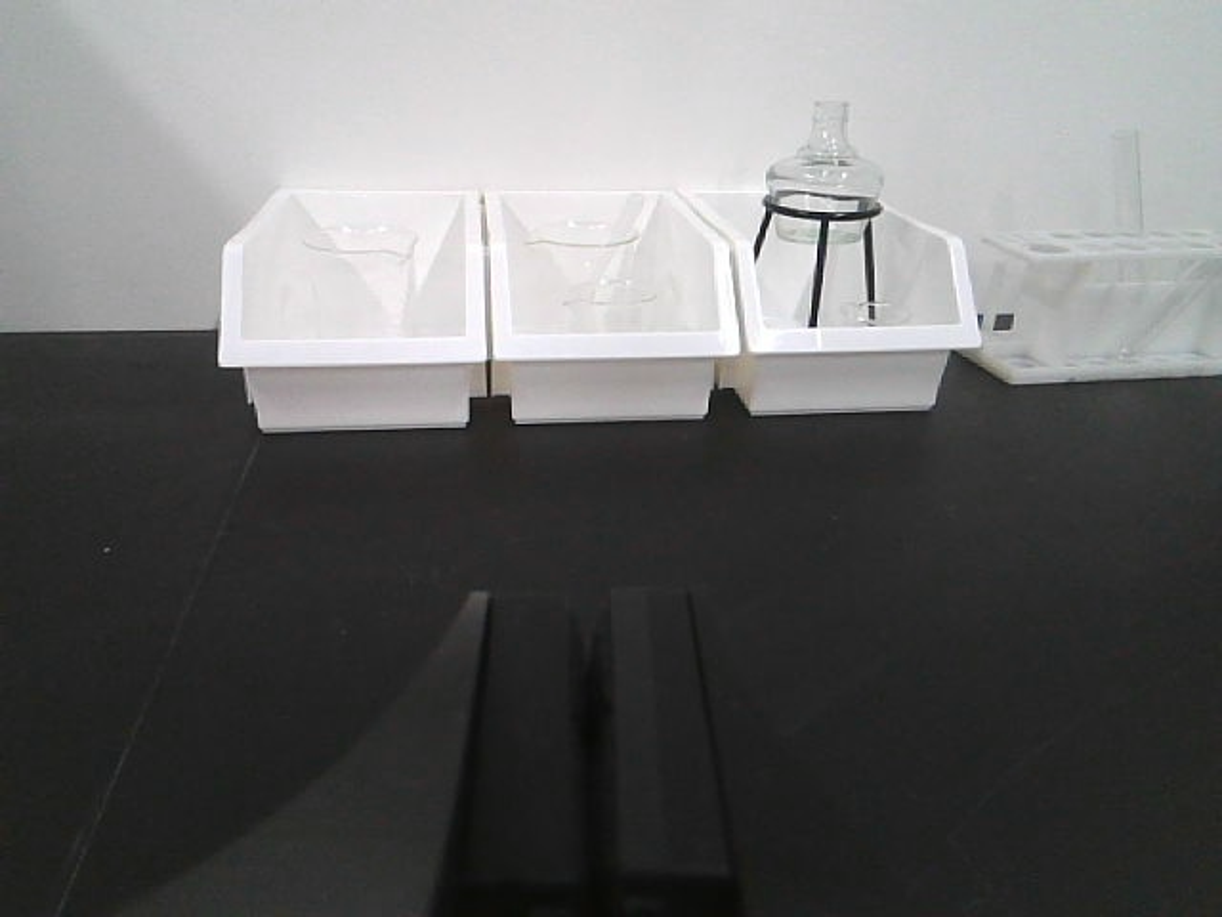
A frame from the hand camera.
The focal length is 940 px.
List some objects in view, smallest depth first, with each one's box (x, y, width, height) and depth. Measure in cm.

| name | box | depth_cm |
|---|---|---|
| white plastic bin | [684, 191, 296, 224] | 62.0 |
| clear glass flask | [768, 101, 116, 144] | 62.7 |
| black metal tripod stand | [754, 195, 128, 134] | 63.7 |
| white plastic bin | [220, 189, 267, 243] | 71.7 |
| white plastic bin | [972, 231, 250, 153] | 71.8 |
| white plastic bin | [485, 191, 254, 231] | 72.7 |
| clear glass beaker | [302, 225, 116, 113] | 73.6 |
| clear test tube | [1111, 128, 33, 107] | 78.8 |

